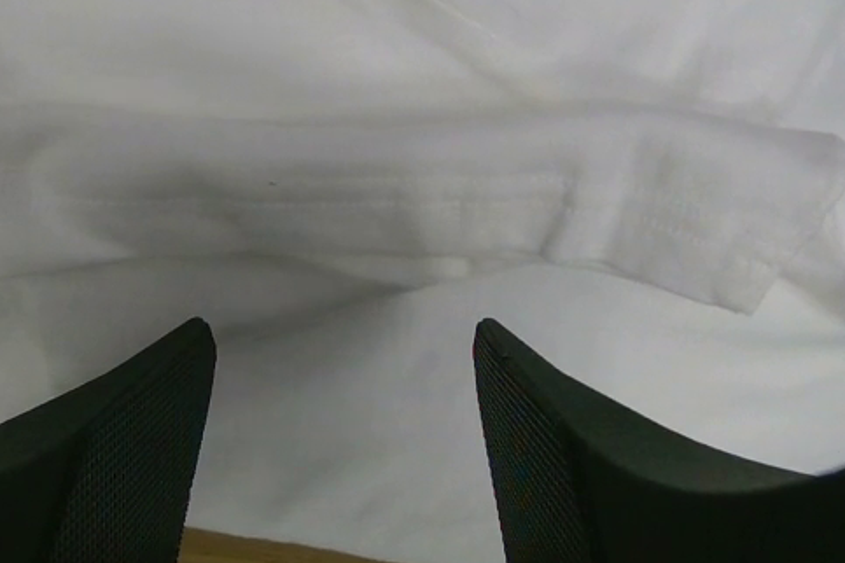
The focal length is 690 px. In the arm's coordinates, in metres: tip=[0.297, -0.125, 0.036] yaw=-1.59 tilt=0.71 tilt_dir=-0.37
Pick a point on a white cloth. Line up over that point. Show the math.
White cloth: at (256, 77)
Going straight down, the gripper lands at: (324, 318)
Offset right in the image ≈ -0.015 m
Offset up in the image ≈ 0.056 m
Image right, in the arm's axes = (cos(yaw), sin(yaw)) = (cos(-1.59), sin(-1.59)) = (-0.019, -1.000)
Image up, in the arm's axes = (-sin(yaw), cos(yaw)) = (1.000, -0.019)
Move = offset right × image right + offset up × image up = -0.015 × (-0.019, -1.000) + 0.056 × (1.000, -0.019) = (0.056, 0.014) m
Target = tip + move = (0.297, -0.125) + (0.056, 0.014) = (0.353, -0.111) m
Distance to move = √(0.056² + 0.014²) = 0.058 m
Lined up already (within 0.02 m)? 0.058 ≥ 0.02, so no
